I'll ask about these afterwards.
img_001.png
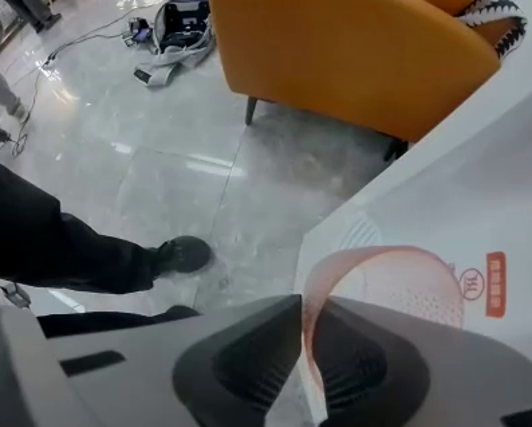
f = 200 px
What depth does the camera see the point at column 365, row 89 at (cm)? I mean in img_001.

42.3 cm.

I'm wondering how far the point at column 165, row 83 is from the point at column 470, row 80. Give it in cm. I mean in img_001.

111.8 cm.

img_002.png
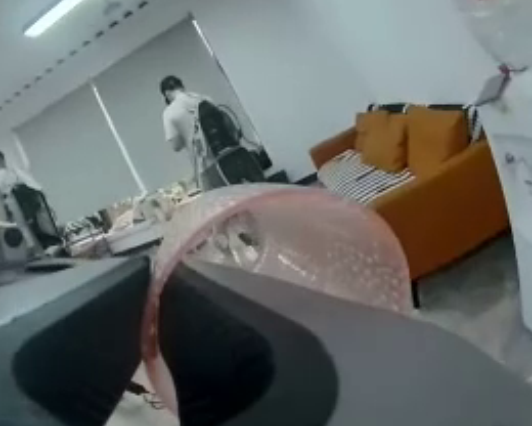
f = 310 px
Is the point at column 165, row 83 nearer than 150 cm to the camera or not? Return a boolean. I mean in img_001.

True

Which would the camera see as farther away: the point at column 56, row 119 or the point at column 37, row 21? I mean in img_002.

The point at column 56, row 119.

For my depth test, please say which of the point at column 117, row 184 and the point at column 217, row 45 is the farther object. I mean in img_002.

The point at column 117, row 184.

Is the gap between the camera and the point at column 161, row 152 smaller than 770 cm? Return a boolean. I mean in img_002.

True

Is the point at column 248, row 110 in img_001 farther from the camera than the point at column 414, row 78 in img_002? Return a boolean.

False

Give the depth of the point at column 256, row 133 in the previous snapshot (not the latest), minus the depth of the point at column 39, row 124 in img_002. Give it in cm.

-268.4 cm.

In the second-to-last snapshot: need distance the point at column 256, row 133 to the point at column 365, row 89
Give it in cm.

42.6 cm.

